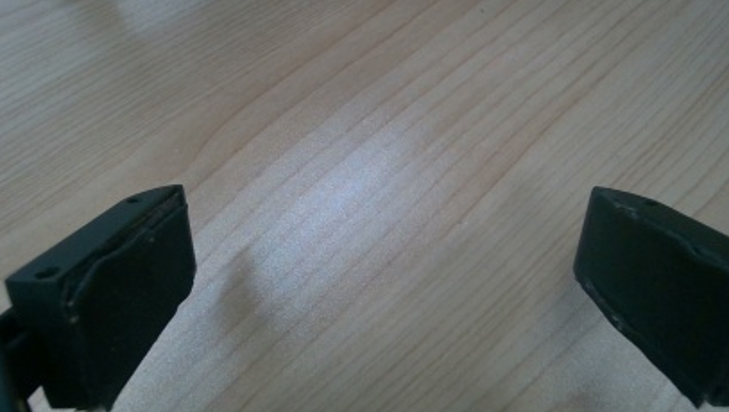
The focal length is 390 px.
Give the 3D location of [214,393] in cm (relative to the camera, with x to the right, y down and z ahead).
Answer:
(-4.0, 4.9, 10.2)

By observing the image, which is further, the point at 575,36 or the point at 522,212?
the point at 575,36

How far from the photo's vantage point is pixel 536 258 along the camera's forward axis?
115 millimetres

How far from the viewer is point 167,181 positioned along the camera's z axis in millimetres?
122

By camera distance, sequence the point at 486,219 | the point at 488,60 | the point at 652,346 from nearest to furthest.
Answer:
the point at 652,346
the point at 486,219
the point at 488,60

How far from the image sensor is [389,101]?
0.13 m

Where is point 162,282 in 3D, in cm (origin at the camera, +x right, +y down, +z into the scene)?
(-4.0, 1.5, 7.6)

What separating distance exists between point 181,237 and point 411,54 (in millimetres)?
100

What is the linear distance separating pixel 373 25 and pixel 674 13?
4.46 inches

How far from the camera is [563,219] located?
0.390 feet

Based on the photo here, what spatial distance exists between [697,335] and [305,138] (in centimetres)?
10.7

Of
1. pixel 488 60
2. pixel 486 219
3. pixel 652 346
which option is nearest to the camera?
pixel 652 346

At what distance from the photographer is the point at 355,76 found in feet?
0.45

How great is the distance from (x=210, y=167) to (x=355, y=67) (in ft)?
0.20

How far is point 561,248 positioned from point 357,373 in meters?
0.07

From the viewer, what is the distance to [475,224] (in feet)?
0.39

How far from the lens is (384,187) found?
12.2cm

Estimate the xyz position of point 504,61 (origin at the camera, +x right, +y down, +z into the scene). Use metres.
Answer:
(0.050, -0.051, 0.138)

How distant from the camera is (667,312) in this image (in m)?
0.07

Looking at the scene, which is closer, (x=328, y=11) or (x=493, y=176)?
(x=493, y=176)

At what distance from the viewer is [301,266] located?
0.372 ft

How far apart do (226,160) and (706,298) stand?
0.395ft
